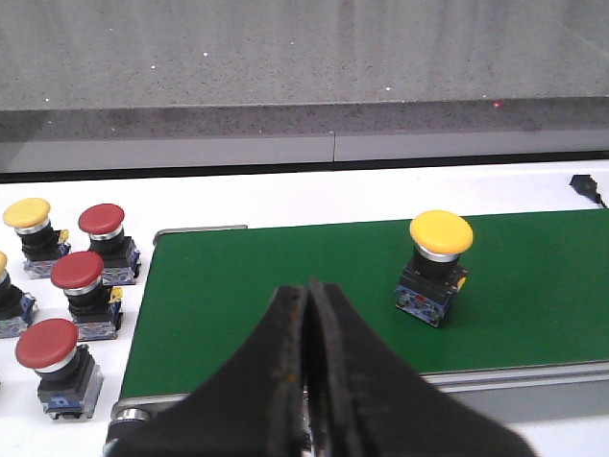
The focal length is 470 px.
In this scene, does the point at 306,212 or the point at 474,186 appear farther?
the point at 474,186

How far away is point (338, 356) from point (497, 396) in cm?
28.4

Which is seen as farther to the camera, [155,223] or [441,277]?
[155,223]

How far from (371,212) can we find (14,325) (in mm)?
357

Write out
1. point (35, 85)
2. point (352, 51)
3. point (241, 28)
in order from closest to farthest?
point (35, 85), point (352, 51), point (241, 28)

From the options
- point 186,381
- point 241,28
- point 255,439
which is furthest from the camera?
point 241,28

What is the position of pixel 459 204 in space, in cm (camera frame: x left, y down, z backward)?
(-17.8, -2.7, -54.3)

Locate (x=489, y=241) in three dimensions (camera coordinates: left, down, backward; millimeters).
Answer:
(-154, 11, -395)

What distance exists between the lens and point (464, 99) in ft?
1.748

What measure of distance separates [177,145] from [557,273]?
16.54 inches

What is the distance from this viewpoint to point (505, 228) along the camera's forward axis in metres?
0.407

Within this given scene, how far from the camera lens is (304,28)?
0.723 meters

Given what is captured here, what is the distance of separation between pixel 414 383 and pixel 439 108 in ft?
1.678

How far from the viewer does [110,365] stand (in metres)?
0.389

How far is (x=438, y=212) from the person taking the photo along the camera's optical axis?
30.7 cm

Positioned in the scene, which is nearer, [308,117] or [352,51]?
[308,117]

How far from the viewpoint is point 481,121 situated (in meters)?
0.552

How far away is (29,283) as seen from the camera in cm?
45.3

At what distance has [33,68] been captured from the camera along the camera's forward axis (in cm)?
59.8

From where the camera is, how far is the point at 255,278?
0.366m

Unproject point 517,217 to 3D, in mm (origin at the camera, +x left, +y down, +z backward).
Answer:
(-187, -10, -417)

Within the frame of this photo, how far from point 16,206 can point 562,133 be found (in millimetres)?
609

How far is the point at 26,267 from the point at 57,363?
6.76 inches
